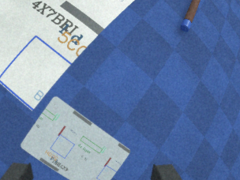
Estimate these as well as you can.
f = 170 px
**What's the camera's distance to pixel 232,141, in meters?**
0.211 m

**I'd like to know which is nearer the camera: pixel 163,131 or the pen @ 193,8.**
Pixel 163,131

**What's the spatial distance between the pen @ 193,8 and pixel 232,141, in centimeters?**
19.4 cm

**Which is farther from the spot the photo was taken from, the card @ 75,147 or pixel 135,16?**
Pixel 135,16

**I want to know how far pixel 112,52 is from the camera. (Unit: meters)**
0.157 m

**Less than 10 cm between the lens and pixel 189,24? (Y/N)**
N

